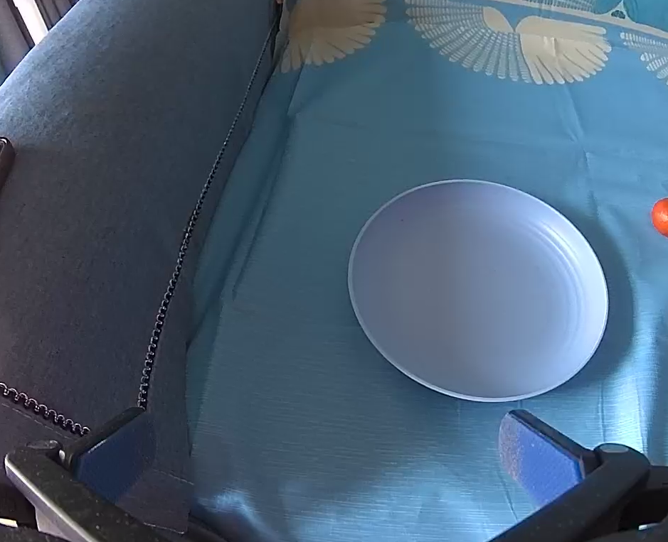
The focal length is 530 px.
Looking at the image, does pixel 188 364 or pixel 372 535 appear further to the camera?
pixel 188 364

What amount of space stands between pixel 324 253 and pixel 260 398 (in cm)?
12.4

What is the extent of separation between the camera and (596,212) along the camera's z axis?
0.423 metres

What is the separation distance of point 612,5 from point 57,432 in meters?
0.730

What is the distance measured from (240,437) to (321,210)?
0.196m

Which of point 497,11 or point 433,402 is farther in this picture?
point 497,11

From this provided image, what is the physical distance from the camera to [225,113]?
0.448m

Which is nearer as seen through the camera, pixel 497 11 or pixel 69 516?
pixel 69 516

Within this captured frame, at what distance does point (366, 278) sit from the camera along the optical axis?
374 millimetres

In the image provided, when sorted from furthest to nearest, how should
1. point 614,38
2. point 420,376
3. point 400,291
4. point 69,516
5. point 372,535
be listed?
point 614,38 → point 400,291 → point 420,376 → point 372,535 → point 69,516

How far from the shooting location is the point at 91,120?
1.024ft

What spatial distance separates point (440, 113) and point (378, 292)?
23.0 cm

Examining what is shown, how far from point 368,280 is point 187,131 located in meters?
0.179

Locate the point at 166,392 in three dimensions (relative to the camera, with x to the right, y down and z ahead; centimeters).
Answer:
(-10.6, 7.6, 31.6)

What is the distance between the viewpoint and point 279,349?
354 millimetres

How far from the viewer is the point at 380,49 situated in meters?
0.571

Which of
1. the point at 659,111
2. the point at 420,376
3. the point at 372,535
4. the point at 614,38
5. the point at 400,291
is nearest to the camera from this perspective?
the point at 372,535

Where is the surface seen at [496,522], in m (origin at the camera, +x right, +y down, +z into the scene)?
(0.100, 0.153, 0.287)

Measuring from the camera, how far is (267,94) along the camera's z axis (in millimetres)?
539

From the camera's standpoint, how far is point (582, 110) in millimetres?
500

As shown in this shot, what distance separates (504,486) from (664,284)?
0.215m

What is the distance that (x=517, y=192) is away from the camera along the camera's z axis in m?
0.405

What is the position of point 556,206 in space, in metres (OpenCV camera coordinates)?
(0.193, -0.057, 0.430)
